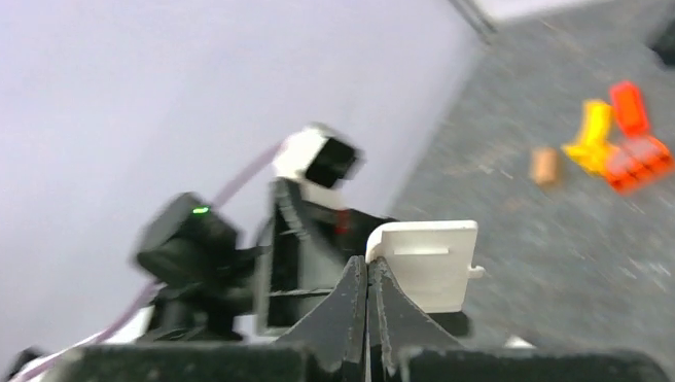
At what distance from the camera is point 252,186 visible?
79.9 centimetres

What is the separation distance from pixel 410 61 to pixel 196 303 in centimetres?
68.2

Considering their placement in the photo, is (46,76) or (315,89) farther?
(315,89)

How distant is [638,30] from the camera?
1.913 feet

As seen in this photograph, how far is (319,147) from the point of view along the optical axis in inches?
13.51

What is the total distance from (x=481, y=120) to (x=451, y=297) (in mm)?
647

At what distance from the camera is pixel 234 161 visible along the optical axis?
30.74 inches

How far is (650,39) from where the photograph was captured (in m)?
0.559

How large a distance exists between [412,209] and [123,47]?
51.3 cm

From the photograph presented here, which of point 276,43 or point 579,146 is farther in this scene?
point 276,43

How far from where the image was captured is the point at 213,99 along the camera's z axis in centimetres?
75.3

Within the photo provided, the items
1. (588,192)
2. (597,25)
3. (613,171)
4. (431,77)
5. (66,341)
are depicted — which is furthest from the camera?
(431,77)

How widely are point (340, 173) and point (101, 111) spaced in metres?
0.491

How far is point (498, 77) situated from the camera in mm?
782

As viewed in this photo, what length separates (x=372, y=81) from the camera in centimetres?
86.7

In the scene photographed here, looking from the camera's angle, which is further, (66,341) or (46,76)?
(66,341)

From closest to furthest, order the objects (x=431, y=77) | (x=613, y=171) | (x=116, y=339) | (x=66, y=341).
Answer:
(x=116, y=339) < (x=613, y=171) < (x=66, y=341) < (x=431, y=77)

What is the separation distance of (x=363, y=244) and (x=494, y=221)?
1.084 feet

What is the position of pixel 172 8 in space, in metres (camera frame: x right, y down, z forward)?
(-0.249, -0.276, 0.711)

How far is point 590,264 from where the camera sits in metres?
0.459

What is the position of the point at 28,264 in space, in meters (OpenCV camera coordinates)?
(-0.449, 0.108, 0.677)

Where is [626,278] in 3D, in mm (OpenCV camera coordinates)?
(292, 88, 421)

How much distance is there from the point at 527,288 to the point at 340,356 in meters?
0.499
